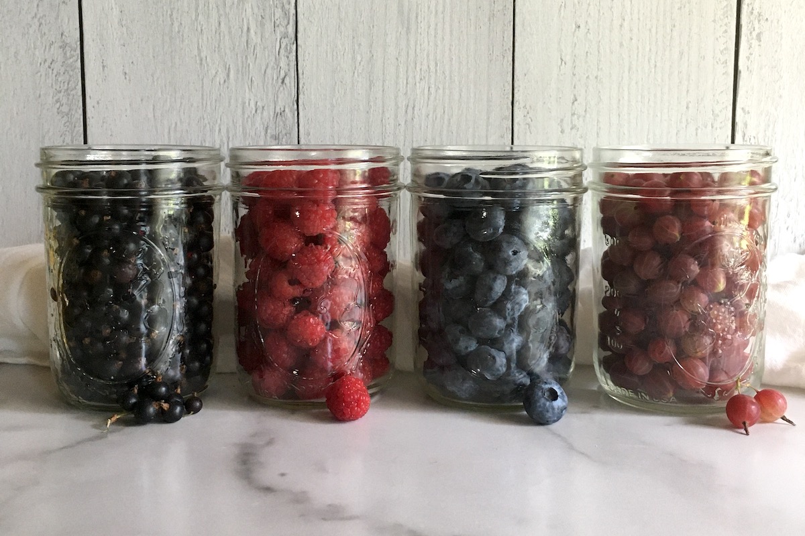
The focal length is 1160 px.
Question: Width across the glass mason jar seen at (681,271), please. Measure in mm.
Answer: Approximately 64 millimetres.

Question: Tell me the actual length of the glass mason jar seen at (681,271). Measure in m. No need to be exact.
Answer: 0.10 metres.

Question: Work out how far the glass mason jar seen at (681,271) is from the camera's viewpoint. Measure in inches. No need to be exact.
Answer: About 17 inches.

